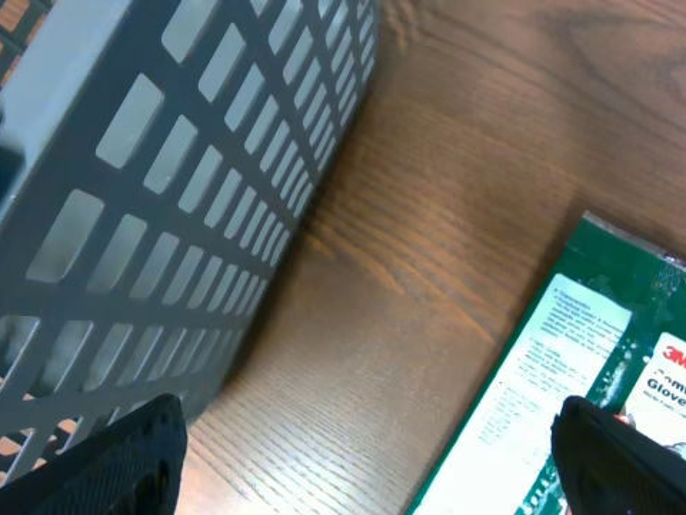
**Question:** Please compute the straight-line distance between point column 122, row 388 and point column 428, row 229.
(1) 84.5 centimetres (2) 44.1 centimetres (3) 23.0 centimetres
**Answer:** 3

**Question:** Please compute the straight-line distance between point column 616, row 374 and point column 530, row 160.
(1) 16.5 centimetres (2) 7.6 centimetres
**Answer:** 1

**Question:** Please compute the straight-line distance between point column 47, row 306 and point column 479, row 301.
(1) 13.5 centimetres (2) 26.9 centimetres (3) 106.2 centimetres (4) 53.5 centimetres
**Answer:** 2

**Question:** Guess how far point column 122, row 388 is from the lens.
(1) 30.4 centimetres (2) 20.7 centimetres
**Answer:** 2

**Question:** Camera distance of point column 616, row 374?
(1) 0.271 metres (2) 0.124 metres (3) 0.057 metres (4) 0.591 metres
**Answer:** 1

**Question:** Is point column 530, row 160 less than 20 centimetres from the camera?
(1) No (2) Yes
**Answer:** 1

